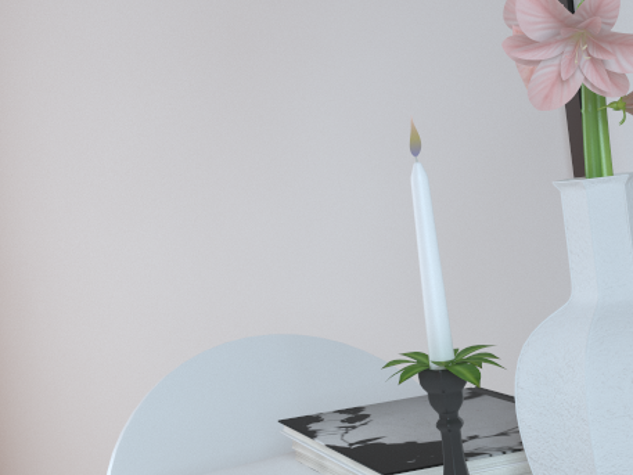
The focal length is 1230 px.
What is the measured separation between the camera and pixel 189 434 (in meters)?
1.27

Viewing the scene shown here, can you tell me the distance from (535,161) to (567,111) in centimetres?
9

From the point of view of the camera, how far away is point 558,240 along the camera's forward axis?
4.78 feet

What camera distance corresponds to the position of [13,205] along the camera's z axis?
279cm

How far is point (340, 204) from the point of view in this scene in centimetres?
178

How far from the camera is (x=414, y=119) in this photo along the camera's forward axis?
1.63m

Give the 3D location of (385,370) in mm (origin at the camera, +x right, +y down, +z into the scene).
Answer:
(75, 147, 1390)

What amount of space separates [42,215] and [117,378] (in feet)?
1.44

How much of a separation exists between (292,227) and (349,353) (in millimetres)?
527

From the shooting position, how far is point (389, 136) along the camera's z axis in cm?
167

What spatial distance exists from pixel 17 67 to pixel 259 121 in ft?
3.16

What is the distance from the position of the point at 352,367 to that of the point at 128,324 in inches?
42.5

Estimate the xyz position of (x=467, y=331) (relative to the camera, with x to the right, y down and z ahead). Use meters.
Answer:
(0.19, 0.12, 1.60)

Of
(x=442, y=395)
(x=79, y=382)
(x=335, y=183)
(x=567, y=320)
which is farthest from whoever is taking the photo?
(x=79, y=382)

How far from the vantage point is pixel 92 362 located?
8.33 feet

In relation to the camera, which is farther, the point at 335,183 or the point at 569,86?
the point at 335,183

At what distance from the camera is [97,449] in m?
2.57

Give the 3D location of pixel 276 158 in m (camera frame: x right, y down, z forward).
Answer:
(-0.06, -0.12, 1.90)

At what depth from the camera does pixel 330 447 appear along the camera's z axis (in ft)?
3.39

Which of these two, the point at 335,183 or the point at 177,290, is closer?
the point at 335,183

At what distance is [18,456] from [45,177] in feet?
2.49

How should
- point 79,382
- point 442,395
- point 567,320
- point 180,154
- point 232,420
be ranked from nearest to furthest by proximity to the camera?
point 442,395 → point 567,320 → point 232,420 → point 180,154 → point 79,382
